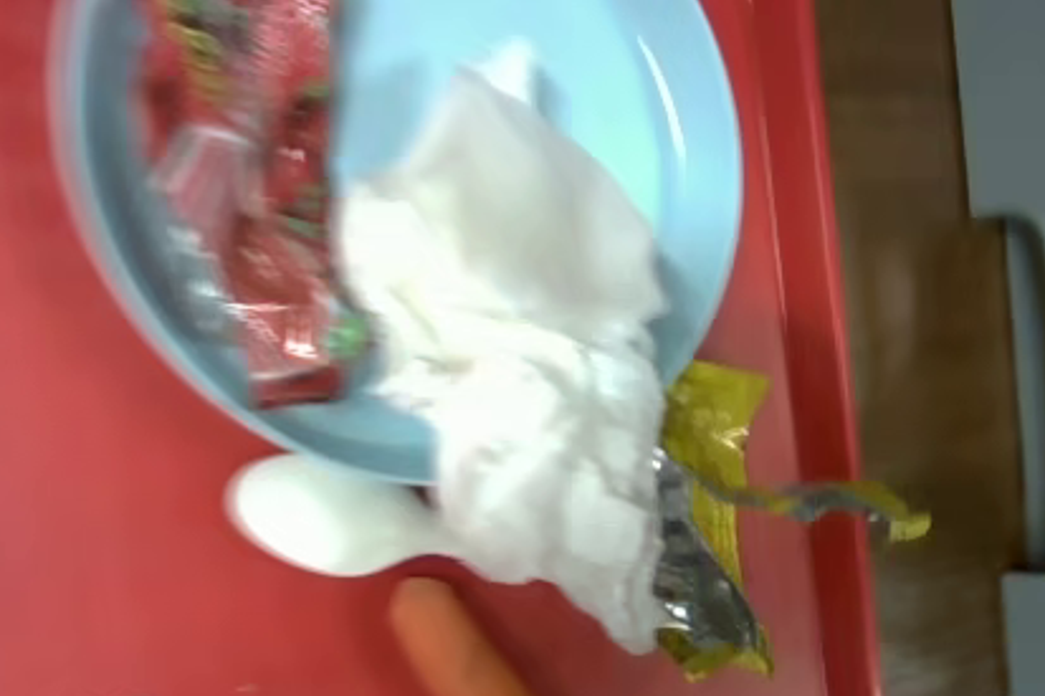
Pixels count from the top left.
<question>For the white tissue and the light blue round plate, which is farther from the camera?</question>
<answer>The light blue round plate.</answer>
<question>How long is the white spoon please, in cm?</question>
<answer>About 6.0 centimeters.</answer>
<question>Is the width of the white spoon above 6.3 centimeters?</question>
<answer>No.</answer>
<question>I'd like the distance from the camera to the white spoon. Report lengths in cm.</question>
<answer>About 22.7 centimeters.</answer>
